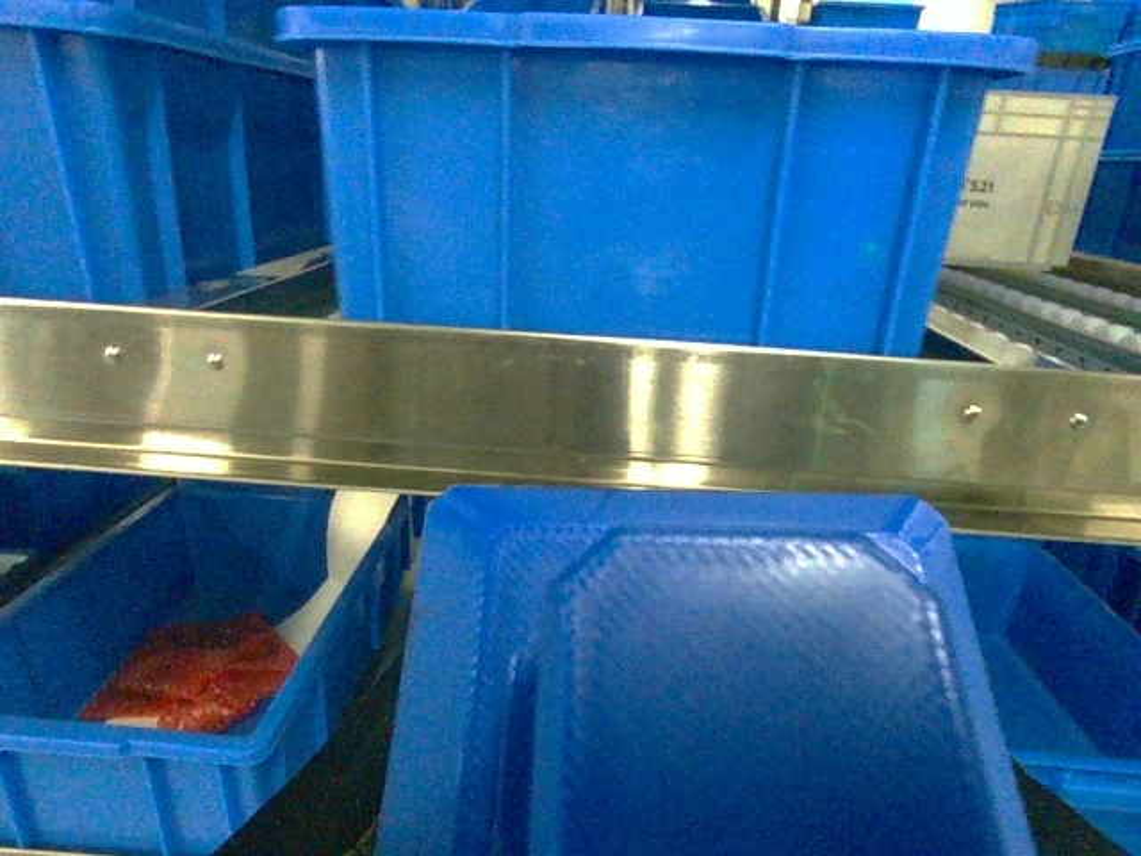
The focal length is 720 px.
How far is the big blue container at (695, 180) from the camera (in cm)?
34.8
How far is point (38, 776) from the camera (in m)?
0.62
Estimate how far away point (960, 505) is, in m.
0.40
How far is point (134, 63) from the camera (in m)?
0.37
